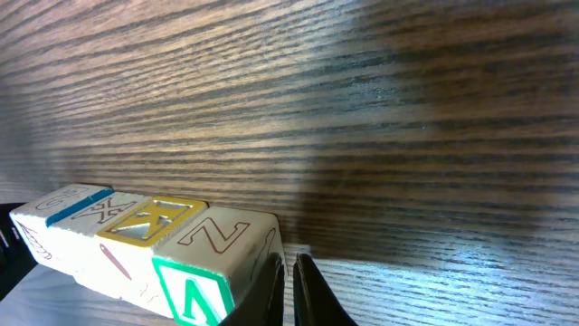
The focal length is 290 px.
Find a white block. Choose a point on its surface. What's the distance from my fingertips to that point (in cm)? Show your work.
Where the fingertips would meet: at (286, 269), depth ≈ 9.5 cm
White block: at (208, 262), depth ≈ 8.3 cm
Ahead = object depth - fingertip depth = 8.3 - 9.5 = -1.2 cm
Right of the fingertips ≈ -2.2 cm
Down from the fingertips ≈ -0.7 cm
Total distance = √(ahead² + right² + down²) = √((-1.2)² + (-2.2)² + (-0.7)²) = 2.6 cm
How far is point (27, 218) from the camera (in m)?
0.12
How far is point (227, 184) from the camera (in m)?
0.11
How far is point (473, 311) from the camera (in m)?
0.08
